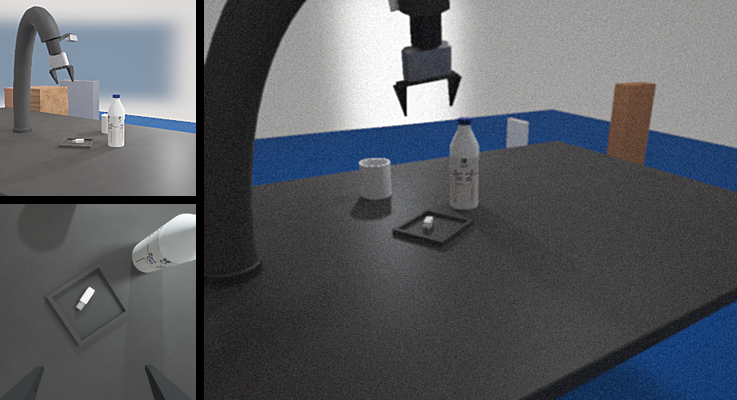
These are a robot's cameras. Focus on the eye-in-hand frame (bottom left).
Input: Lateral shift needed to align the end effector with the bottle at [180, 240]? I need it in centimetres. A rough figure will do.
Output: right 11 cm
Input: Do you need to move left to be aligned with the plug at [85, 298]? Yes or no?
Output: yes
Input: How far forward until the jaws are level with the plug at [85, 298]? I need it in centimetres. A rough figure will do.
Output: 24 cm
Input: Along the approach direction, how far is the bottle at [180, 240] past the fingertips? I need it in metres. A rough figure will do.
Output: 0.13 m
